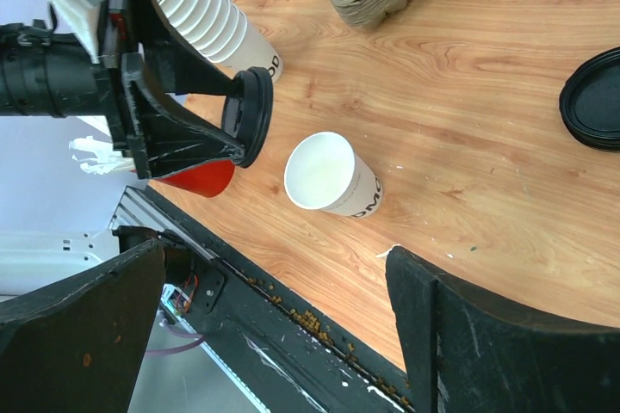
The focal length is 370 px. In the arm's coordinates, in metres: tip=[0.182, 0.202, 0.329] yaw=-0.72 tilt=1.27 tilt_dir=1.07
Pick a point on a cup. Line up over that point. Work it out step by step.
Cup: at (331, 182)
Going straight down, the gripper lands at: (454, 297)
Offset right in the picture: about -0.086 m
Offset up in the picture: about 0.118 m
Picture right, in the arm's axes = (cos(yaw), sin(yaw)) = (cos(-0.72), sin(-0.72)) = (0.752, -0.659)
Picture up, in the arm's axes = (-sin(yaw), cos(yaw)) = (0.659, 0.752)
Move = offset right * picture right + offset up * picture up = -0.086 * (0.752, -0.659) + 0.118 * (0.659, 0.752) = (0.013, 0.145) m
Target = tip + move = (0.182, 0.202) + (0.013, 0.145) = (0.195, 0.347) m
Distance to move = sqrt(0.013^2 + 0.145^2) = 0.146 m
Lined up to begin with (within 0.02 m)? 0.146 >= 0.02, so no
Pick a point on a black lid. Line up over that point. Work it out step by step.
Black lid: at (608, 99)
Going straight down, the gripper lands at: (454, 297)
Offset right in the picture: about 0.161 m
Offset up in the picture: about 0.164 m
Picture right, in the arm's axes = (cos(yaw), sin(yaw)) = (cos(-0.72), sin(-0.72)) = (0.752, -0.659)
Picture up, in the arm's axes = (-sin(yaw), cos(yaw)) = (0.659, 0.752)
Move = offset right * picture right + offset up * picture up = 0.161 * (0.752, -0.659) + 0.164 * (0.659, 0.752) = (0.229, 0.017) m
Target = tip + move = (0.182, 0.202) + (0.229, 0.017) = (0.411, 0.219) m
Distance to move = sqrt(0.229^2 + 0.017^2) = 0.230 m
Lined up to begin with (within 0.02 m)? 0.230 >= 0.02, so no
